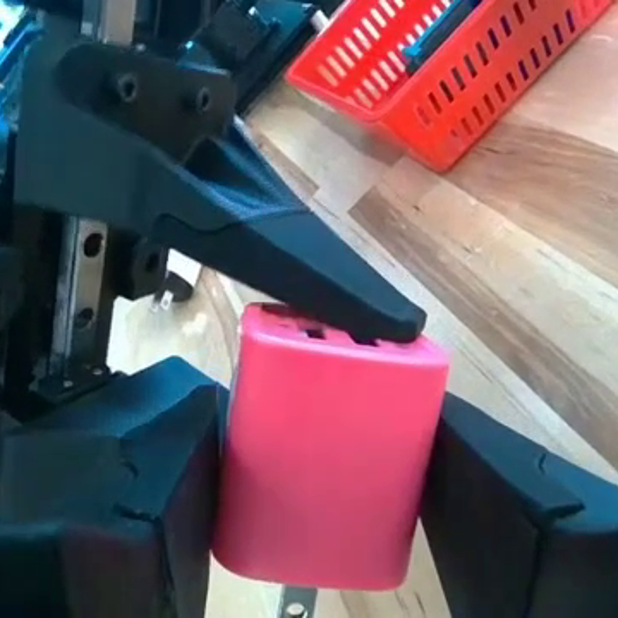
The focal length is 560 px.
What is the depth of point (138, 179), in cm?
10.6
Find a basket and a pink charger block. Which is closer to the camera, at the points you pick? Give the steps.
Basket: at (435, 109), depth ≈ 24.6 cm
Pink charger block: at (335, 397), depth ≈ 8.4 cm
Compare the depths: 8.4 < 24.6
Answer: pink charger block
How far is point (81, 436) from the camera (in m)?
0.128
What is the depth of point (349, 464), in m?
0.085
